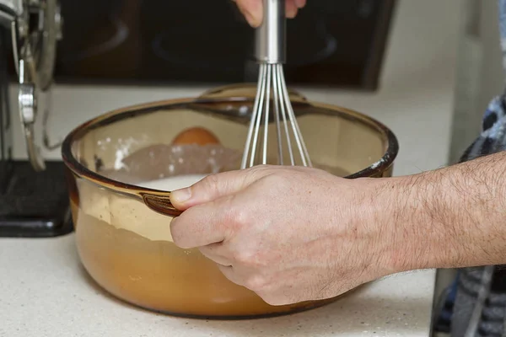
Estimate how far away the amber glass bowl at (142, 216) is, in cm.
98.3
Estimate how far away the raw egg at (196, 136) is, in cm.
111.5
